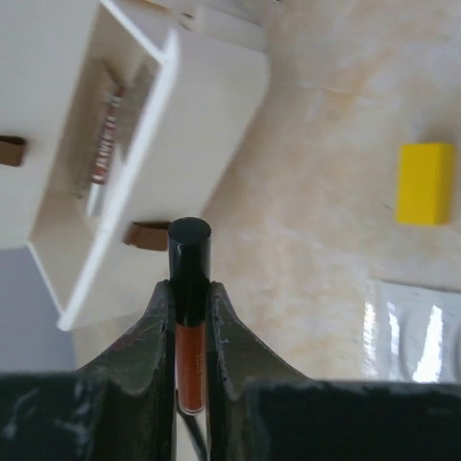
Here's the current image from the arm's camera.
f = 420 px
In the real world, the longest dimension of the yellow block is about 4.8 cm.
The camera is separated from the yellow block by 24.5 cm.
